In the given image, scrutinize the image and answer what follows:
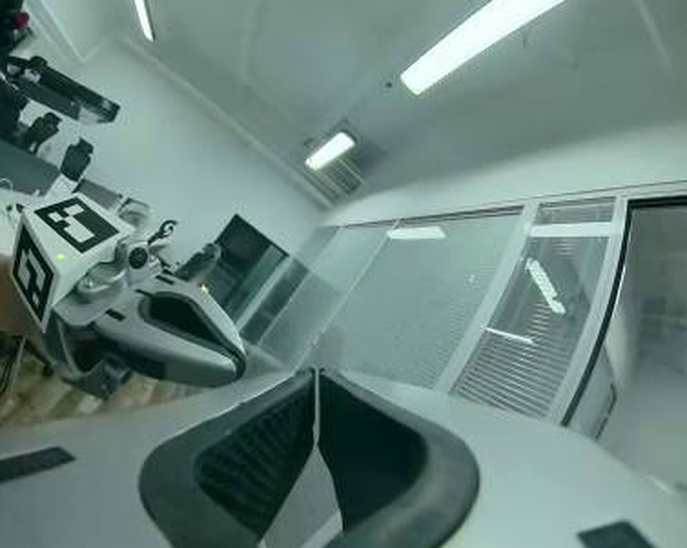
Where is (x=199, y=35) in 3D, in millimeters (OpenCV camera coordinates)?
(-1964, -3283, 2664)

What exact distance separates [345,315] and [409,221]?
2.929 ft

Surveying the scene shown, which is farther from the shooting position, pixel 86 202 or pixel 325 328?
pixel 325 328

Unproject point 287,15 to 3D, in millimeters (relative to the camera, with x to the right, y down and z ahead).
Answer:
(-529, -2603, 2034)

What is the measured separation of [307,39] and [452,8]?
5.206 feet

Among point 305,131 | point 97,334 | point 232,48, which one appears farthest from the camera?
point 305,131

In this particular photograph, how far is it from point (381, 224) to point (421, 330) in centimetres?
135.1

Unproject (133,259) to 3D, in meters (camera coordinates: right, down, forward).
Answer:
(-0.180, -0.009, 0.199)

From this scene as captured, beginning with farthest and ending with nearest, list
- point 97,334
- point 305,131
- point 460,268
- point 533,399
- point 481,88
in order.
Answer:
point 305,131 → point 481,88 → point 460,268 → point 533,399 → point 97,334

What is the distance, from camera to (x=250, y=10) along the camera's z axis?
2.068 meters

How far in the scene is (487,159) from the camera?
5.584 feet

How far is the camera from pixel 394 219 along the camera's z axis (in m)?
2.343

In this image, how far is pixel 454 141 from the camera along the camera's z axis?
2241mm

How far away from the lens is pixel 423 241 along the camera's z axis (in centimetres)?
181.3

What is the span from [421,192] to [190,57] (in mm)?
4208

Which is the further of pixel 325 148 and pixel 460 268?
pixel 325 148

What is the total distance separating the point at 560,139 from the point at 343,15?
81.64 inches

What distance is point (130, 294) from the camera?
189 mm

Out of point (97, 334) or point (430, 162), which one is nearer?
point (97, 334)

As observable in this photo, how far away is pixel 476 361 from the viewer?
3.401 ft

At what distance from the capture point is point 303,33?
2.210 m

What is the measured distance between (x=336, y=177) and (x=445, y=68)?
281.0cm

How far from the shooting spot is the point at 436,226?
5.867ft
